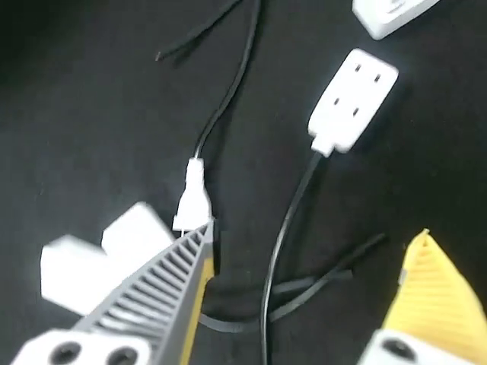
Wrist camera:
Is the width of the white plug located at x=355, y=93 above 0.01 m? Reply YES or NO.
=> YES
Estimate the actual length of the white plug located at x=355, y=93. I need it in metres. Answer in a sentence.
=> The span of the white plug located at x=355, y=93 along its longest direction is 0.059 m.
For the log: distance between the white corded block located at x=381, y=17 and the white plug located at x=355, y=93 (metres)? Answer in a sentence.
=> The Euclidean distance from the white corded block located at x=381, y=17 to the white plug located at x=355, y=93 measures 0.047 m.
